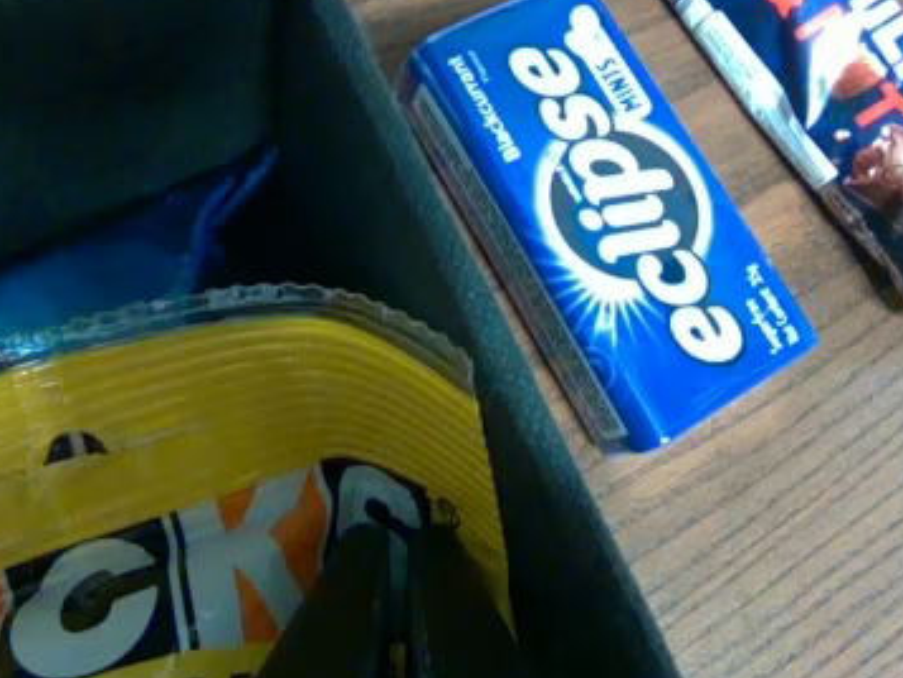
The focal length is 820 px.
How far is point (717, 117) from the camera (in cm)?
17.3
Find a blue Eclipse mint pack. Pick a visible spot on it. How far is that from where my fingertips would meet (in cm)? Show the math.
Where the fingertips would meet: pixel (384, 568), depth ≈ 9.5 cm
Blue Eclipse mint pack: pixel (666, 317), depth ≈ 13.3 cm
Ahead = object depth - fingertip depth = 13.3 - 9.5 = 3.8 cm
Right of the fingertips ≈ 4.5 cm
Down from the fingertips ≈ -2.7 cm
Straight-line distance = √(ahead² + right² + down²) = √(3.8² + 4.5² + (-2.7)²) = 6.5 cm
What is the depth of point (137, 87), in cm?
8.5
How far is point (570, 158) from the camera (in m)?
0.137
